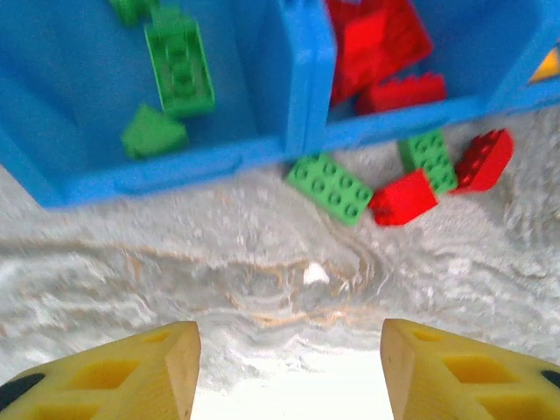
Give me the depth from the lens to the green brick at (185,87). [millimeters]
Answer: Roughly 203 mm
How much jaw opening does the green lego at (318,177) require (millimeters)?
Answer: Roughly 33 mm
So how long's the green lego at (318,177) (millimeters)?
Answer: Roughly 63 mm
